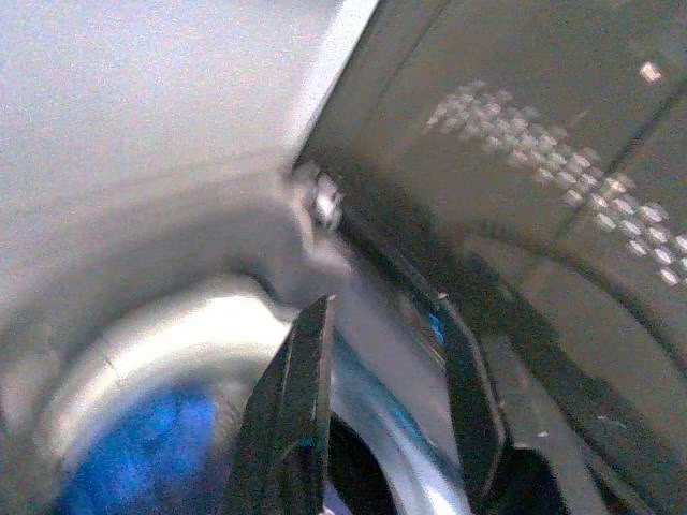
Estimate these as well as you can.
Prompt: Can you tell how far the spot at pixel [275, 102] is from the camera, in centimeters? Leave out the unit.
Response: 53.1

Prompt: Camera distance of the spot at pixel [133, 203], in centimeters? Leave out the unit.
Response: 26.3

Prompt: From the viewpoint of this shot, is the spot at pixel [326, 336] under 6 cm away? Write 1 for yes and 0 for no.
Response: 0

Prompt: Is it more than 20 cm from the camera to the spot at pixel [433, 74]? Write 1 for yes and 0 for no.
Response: 1

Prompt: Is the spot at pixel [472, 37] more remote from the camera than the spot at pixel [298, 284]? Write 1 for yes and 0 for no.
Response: 0

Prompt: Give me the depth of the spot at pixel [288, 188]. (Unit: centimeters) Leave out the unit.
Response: 33.3

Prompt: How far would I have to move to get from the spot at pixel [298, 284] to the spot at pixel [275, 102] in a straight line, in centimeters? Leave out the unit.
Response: 26.6

